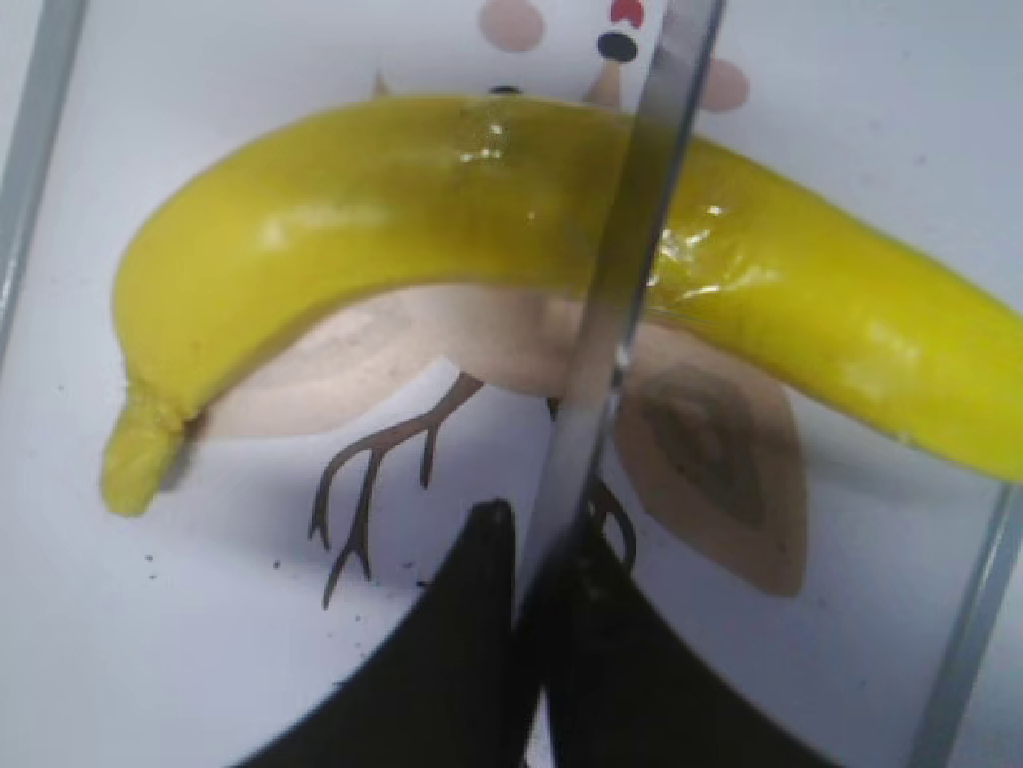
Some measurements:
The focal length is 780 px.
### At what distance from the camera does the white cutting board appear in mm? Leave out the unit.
170

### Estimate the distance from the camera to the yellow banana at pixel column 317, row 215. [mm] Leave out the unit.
130

